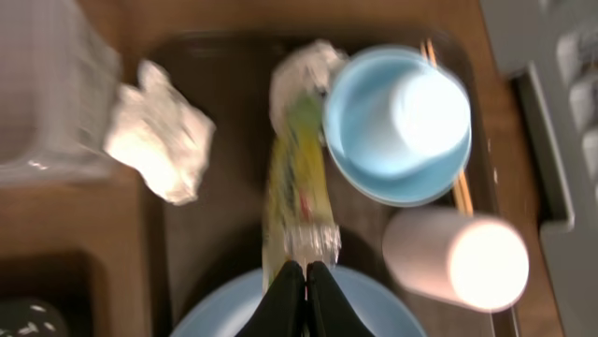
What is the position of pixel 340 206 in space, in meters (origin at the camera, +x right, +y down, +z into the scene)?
(0.034, 0.032, 0.265)

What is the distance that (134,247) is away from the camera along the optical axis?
0.782 feet

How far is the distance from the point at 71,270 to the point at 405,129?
26.5 centimetres

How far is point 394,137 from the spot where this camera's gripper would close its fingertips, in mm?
130

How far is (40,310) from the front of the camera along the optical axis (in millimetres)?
220

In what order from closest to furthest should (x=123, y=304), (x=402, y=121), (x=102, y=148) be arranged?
(x=402, y=121) < (x=102, y=148) < (x=123, y=304)

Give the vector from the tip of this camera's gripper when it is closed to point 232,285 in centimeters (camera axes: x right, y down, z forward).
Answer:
(-5.3, 5.8, 14.3)

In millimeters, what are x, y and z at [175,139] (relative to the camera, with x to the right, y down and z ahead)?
(-90, -22, 217)

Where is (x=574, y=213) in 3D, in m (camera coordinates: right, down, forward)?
(0.234, 0.038, 0.257)

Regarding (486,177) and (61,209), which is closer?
(61,209)

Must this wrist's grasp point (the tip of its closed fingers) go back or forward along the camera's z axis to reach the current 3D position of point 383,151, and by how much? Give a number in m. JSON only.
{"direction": "forward", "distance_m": 0.120}

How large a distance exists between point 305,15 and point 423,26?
4.59 inches

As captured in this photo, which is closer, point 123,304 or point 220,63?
point 123,304

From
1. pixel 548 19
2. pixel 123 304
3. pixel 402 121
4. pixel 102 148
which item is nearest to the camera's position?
pixel 402 121

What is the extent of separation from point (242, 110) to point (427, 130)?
0.151 meters

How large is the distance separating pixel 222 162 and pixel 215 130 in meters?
0.028

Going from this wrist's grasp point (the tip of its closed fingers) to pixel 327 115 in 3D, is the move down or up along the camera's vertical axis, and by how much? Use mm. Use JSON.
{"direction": "up", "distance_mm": 73}

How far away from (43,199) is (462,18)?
1.352 ft

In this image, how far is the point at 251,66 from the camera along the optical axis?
0.269 meters

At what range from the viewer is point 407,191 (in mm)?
237

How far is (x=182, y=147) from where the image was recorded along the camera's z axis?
0.718 feet

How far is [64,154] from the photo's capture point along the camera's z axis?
166 mm

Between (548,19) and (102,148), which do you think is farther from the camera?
(548,19)

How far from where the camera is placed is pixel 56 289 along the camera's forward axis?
22.7 cm

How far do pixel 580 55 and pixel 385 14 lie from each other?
16.2cm

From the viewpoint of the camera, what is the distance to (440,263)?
0.192 meters

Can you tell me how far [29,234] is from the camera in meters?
0.230
